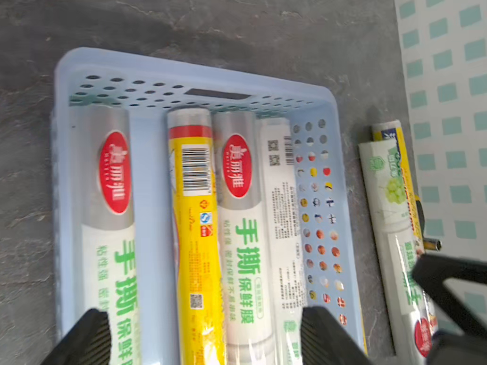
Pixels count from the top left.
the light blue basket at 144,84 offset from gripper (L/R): 36 millimetres left
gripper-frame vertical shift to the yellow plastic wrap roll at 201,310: 132 millimetres down
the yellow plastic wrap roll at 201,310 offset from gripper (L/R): 2 millimetres right
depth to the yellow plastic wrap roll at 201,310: 252 millimetres
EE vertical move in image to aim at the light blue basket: up
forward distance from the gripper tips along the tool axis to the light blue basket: 146 millimetres
